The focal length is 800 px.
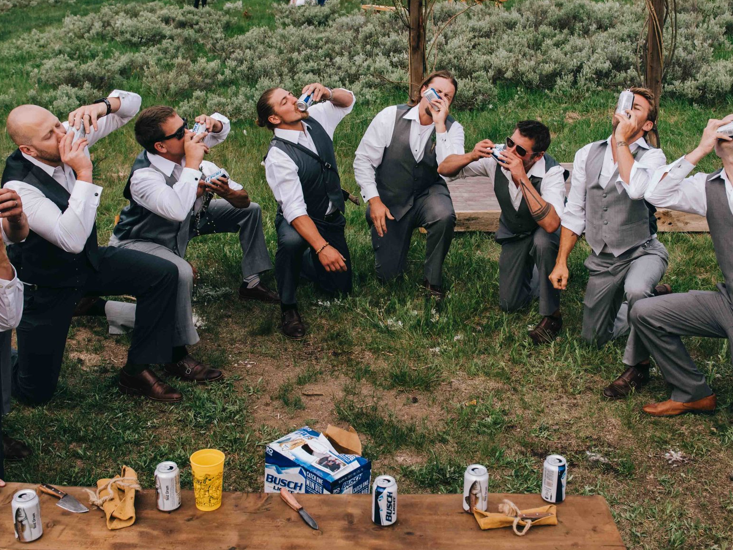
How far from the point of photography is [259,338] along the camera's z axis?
6.47 meters

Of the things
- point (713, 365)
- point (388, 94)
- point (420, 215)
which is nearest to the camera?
point (713, 365)

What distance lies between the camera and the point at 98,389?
5.63 metres

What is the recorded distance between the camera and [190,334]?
5.79 m

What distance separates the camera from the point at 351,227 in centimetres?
830

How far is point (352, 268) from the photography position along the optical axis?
7259 millimetres

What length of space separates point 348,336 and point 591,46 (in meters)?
9.96

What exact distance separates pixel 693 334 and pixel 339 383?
2411 millimetres

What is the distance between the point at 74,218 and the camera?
15.9 ft

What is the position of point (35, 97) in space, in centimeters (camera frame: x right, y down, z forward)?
(-563, -303, 1377)

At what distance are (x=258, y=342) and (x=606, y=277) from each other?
2.72 metres

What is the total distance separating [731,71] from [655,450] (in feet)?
30.4

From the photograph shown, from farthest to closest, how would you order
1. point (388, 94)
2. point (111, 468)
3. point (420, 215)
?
point (388, 94) → point (420, 215) → point (111, 468)

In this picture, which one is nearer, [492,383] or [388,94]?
[492,383]

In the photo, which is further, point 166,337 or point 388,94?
point 388,94

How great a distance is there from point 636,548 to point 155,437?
9.54 ft

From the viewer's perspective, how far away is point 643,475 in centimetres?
467

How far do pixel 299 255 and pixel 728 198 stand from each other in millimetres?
3240

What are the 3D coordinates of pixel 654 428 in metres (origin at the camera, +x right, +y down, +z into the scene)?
(1.82, 0.97, 5.08)

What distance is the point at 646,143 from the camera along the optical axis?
591cm

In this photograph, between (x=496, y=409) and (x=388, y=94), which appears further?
(x=388, y=94)

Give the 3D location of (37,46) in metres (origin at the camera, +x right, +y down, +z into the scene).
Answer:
(-7.45, -5.17, 18.24)

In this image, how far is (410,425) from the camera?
5.15 meters
